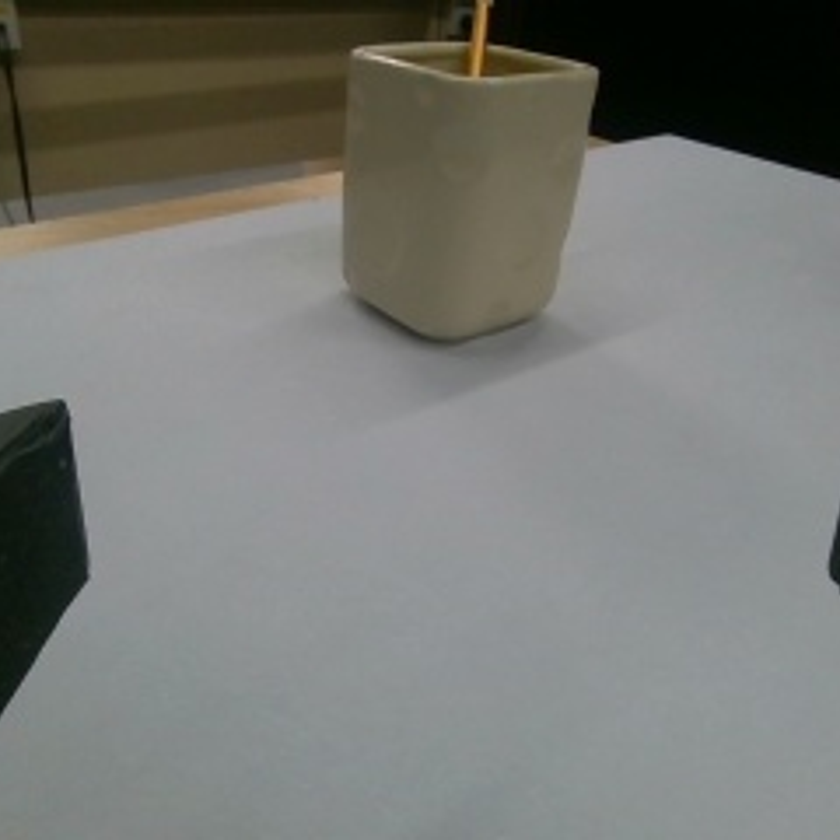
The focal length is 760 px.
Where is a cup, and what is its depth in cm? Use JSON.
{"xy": [463, 155], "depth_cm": 27.8}
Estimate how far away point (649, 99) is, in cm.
128.7
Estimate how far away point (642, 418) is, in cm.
28.8
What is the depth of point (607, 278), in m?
0.401
